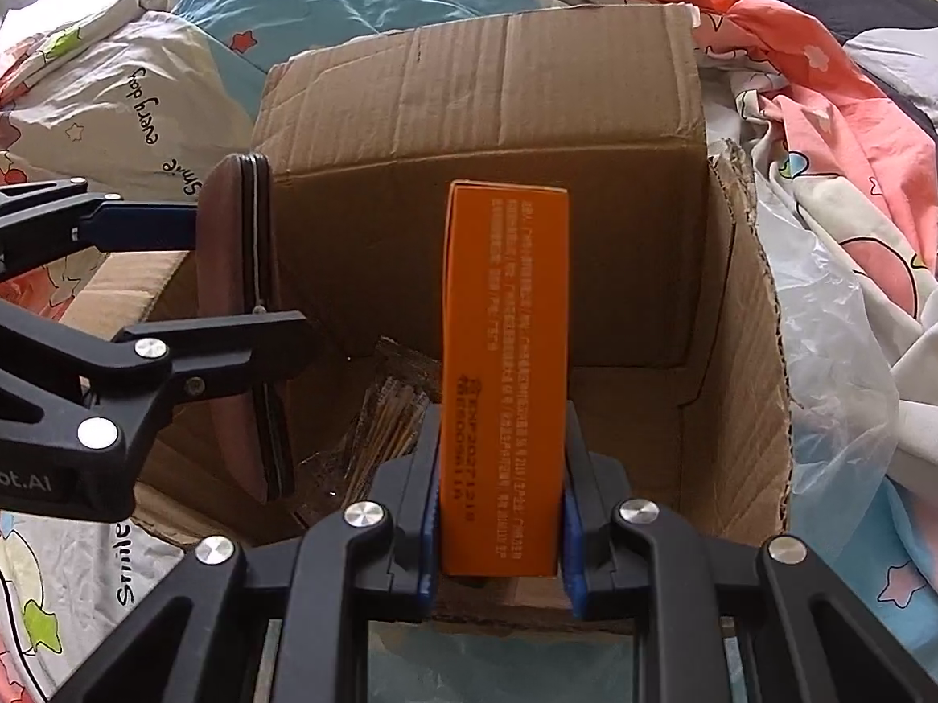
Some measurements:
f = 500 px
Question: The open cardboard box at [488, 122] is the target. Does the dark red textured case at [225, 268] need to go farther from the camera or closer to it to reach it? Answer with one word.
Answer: Farther

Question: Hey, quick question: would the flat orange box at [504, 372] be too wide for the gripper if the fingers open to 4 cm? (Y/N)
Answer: N

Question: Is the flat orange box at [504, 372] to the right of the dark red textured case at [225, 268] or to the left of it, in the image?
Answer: Right

